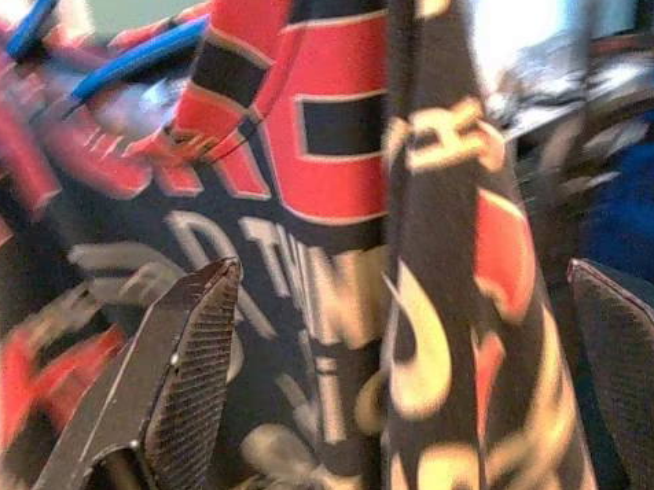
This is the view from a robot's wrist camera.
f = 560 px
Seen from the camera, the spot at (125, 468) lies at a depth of 0.070m.
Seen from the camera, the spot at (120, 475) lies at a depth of 0.070m.
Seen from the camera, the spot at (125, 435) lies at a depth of 0.071m.
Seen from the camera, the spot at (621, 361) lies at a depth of 0.094m.
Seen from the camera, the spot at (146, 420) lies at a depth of 0.073m.
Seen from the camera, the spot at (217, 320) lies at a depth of 0.099m.
